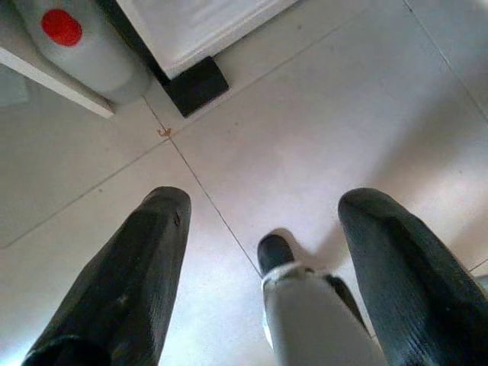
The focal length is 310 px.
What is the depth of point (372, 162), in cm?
64.6
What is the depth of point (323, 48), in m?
0.667
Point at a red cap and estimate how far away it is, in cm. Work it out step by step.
Pixel: (75, 40)
Opposite edges: (51, 40), (71, 16)
Apparent size = √((71 − 51)² + (40 − 16)²) = 31 px
Actual size ≈ 4.2 cm
Distance = focal length × actual size ÷ apparent size = 310 × 4.2 ÷ 31 = 42.0 cm
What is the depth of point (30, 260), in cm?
64.8
